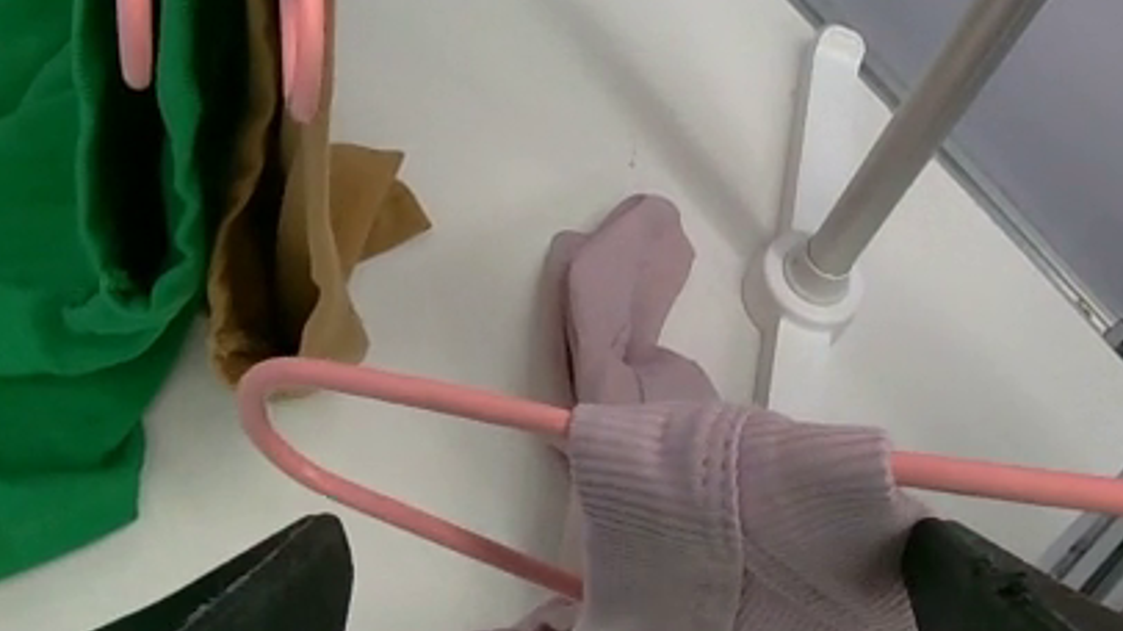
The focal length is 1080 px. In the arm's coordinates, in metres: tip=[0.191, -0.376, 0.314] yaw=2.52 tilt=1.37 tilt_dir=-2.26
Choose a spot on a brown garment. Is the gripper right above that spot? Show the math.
Brown garment: pixel (311, 211)
Spot straight below the gripper: (611, 584)
Gap right in the picture ≈ -0.055 m
Gap up in the picture ≈ 0.115 m
Picture right, in the arm's axes = (cos(yaw), sin(yaw)) = (cos(2.52), sin(2.52)) = (-0.813, 0.582)
Picture up, in the arm's axes = (-sin(yaw), cos(yaw)) = (-0.582, -0.813)
Move = gap right × picture right + gap up × picture up = -0.055 × (-0.813, 0.582) + 0.115 × (-0.582, -0.813) = (-0.022, -0.126) m
Goal = tip + move = (0.191, -0.376) + (-0.022, -0.126) = (0.169, -0.502) m
Distance to move = √((-0.022)² + (-0.126)²) = 0.128 m
Lined up (within 0.02 m)? 0.128 ≥ 0.02, so no
